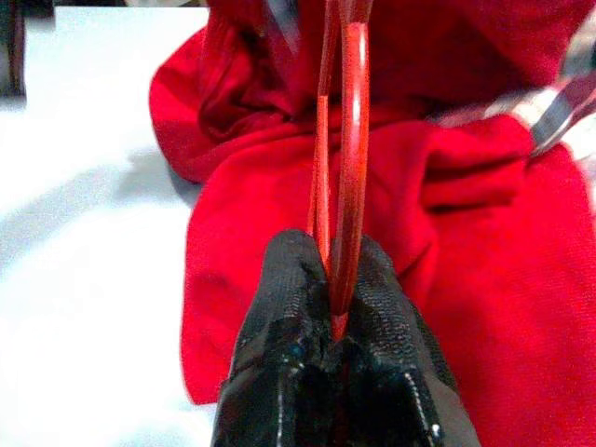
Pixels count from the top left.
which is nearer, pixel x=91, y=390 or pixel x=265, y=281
Pixel x=265, y=281.

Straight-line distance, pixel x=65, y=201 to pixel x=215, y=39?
Approx. 0.172 m.

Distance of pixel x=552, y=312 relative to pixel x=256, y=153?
Approx. 0.152 m.

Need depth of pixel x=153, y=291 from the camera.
Approx. 0.222 m.

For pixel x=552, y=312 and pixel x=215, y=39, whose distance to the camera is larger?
Pixel x=215, y=39.

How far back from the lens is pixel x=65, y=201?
Approx. 0.291 m.

